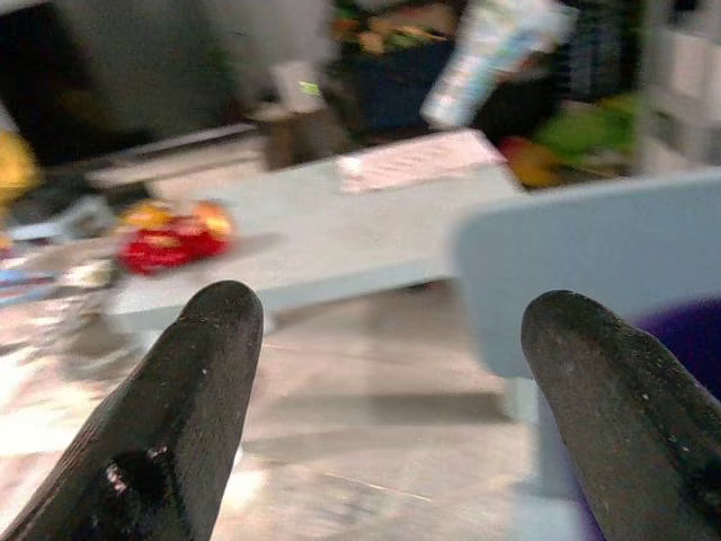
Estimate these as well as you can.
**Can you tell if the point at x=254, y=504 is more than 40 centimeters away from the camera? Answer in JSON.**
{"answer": true}

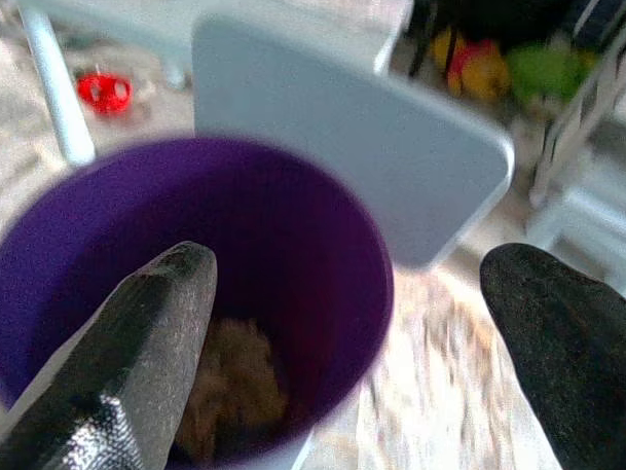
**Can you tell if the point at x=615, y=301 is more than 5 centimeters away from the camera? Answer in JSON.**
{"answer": true}

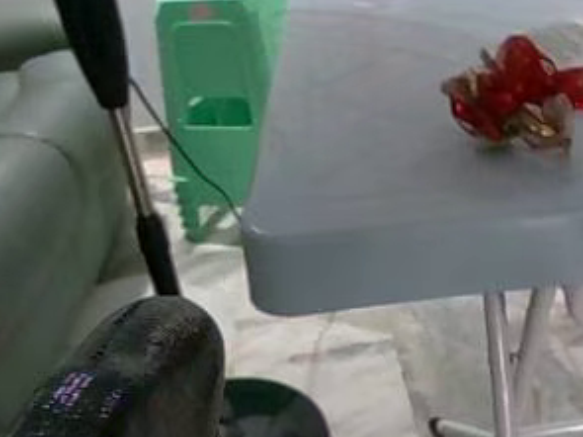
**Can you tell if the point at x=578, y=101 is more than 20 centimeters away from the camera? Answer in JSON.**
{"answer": true}

